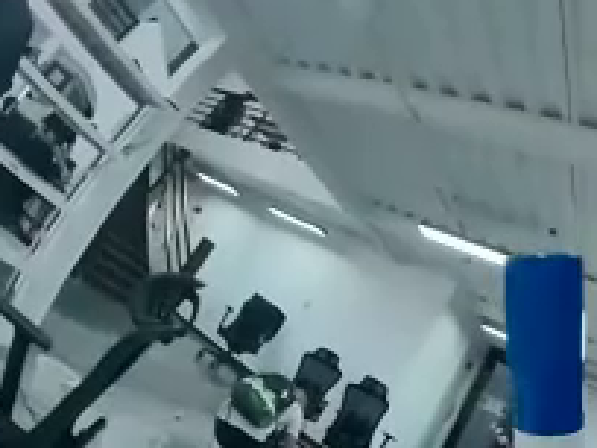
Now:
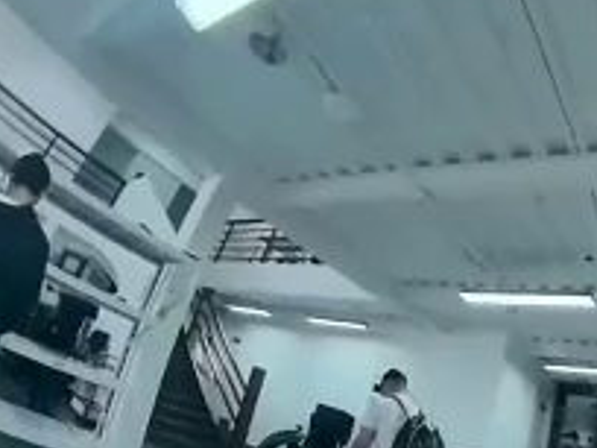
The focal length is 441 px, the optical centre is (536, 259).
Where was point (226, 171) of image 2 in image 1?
[232, 35]
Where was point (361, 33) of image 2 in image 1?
out of view
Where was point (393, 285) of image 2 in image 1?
[361, 200]
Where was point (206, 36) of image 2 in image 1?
out of view
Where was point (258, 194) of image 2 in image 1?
[257, 69]
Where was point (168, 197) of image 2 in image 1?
[175, 50]
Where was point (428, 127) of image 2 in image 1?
[434, 51]
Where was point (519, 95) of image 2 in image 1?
[528, 46]
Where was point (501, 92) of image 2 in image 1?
[512, 37]
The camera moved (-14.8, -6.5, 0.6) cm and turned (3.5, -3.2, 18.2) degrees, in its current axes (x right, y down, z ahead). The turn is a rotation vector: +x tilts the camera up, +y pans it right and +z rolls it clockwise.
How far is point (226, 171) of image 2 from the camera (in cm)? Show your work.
Match in image 1: (232, 35)
Lens distortion: too large to triangulate
Estimated depth ≈ 290.4 cm
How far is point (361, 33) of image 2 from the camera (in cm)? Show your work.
Match in image 1: out of view, so can't triangulate
Estimated depth ≈ 192.5 cm
